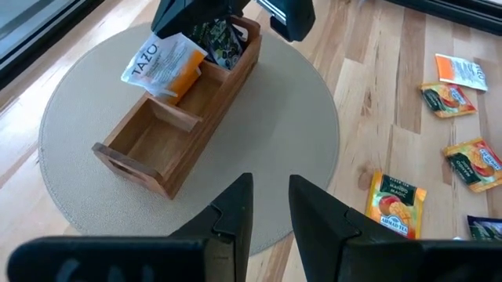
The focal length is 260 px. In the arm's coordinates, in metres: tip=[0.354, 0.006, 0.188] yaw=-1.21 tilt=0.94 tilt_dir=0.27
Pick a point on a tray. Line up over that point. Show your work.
Tray: pixel (176, 117)
Spot straight below the gripper: (242, 257)
Error right in the picture ≈ -0.082 m
Error up in the picture ≈ 0.140 m
Picture right, in the arm's axes = (cos(yaw), sin(yaw)) = (cos(-1.21), sin(-1.21)) = (0.353, -0.936)
Picture up, in the arm's axes = (-sin(yaw), cos(yaw)) = (0.936, 0.353)
Move = error right × picture right + error up × picture up = -0.082 × (0.353, -0.936) + 0.140 × (0.936, 0.353) = (0.102, 0.126) m
Goal = tip + move = (0.354, 0.006) + (0.102, 0.126) = (0.456, 0.132) m
Length of the move = √(0.102² + 0.126²) = 0.162 m
Lined up to begin with (within 0.02 m)? 0.162 ≥ 0.02, so no
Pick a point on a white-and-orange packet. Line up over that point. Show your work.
White-and-orange packet: pixel (163, 64)
Spot straight below the gripper: (242, 257)
Error right in the picture ≈ -0.093 m
Error up in the picture ≈ 0.167 m
Picture right, in the arm's axes = (cos(yaw), sin(yaw)) = (cos(-1.21), sin(-1.21)) = (0.353, -0.936)
Picture up, in the arm's axes = (-sin(yaw), cos(yaw)) = (0.936, 0.353)
Move = error right × picture right + error up × picture up = -0.093 × (0.353, -0.936) + 0.167 × (0.936, 0.353) = (0.123, 0.146) m
Goal = tip + move = (0.354, 0.006) + (0.123, 0.146) = (0.477, 0.152) m
Length of the move = √(0.123² + 0.146²) = 0.191 m
Lined up to begin with (within 0.02 m)? 0.191 ≥ 0.02, so no
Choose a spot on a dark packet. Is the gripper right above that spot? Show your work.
Dark packet: pixel (220, 41)
Spot straight below the gripper: (242, 257)
Error right in the picture ≈ -0.039 m
Error up in the picture ≈ 0.242 m
Picture right, in the arm's axes = (cos(yaw), sin(yaw)) = (cos(-1.21), sin(-1.21)) = (0.353, -0.936)
Picture up, in the arm's axes = (-sin(yaw), cos(yaw)) = (0.936, 0.353)
Move = error right × picture right + error up × picture up = -0.039 × (0.353, -0.936) + 0.242 × (0.936, 0.353) = (0.213, 0.122) m
Goal = tip + move = (0.354, 0.006) + (0.213, 0.122) = (0.567, 0.128) m
Length of the move = √(0.213² + 0.122²) = 0.245 m
Lined up (within 0.02 m)? 0.245 ≥ 0.02, so no
